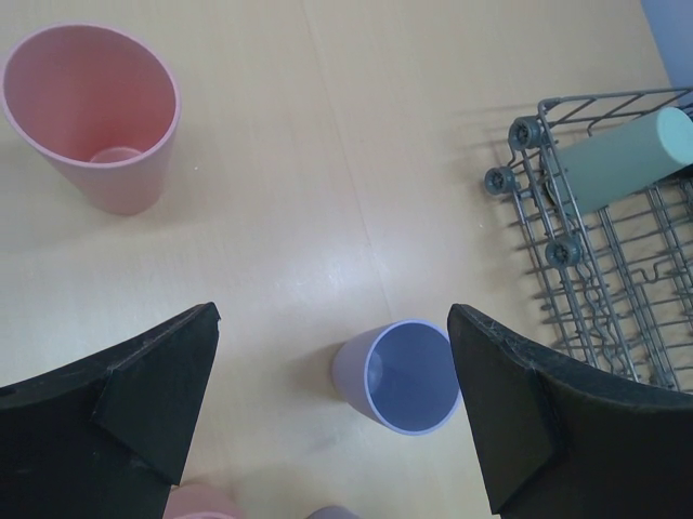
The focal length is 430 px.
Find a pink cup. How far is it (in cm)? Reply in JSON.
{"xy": [90, 96], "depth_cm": 27.3}
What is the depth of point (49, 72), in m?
0.238
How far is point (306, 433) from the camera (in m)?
0.357
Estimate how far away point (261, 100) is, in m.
0.403
